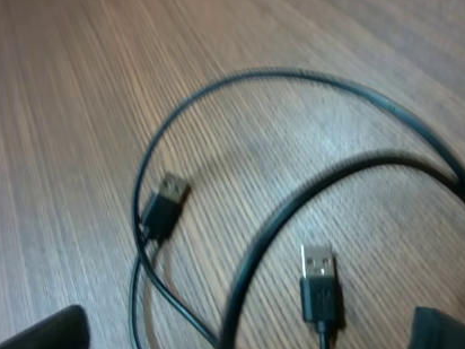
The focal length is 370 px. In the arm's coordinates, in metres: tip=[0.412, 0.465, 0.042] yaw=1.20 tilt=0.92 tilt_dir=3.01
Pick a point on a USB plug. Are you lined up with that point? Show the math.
USB plug: pixel (318, 285)
Where the gripper would land if it went straight down: (297, 340)
Gap right in the picture ≈ 0.011 m
Gap up in the picture ≈ 0.018 m
Picture right, in the arm's axes = (cos(yaw), sin(yaw)) = (cos(1.20), sin(1.20)) = (0.362, 0.932)
Picture up, in the arm's axes = (-sin(yaw), cos(yaw)) = (-0.932, 0.362)
Move = gap right · picture right + gap up · picture up = 0.011 · (0.362, 0.932) + 0.018 · (-0.932, 0.362) = (-0.013, 0.017) m
Target = tip + move = (0.412, 0.465) + (-0.013, 0.017) = (0.399, 0.482) m
Length of the move = √((-0.013)² + 0.017²) = 0.021 m
Lined up (within 0.02 m)? 0.021 ≥ 0.02, so no
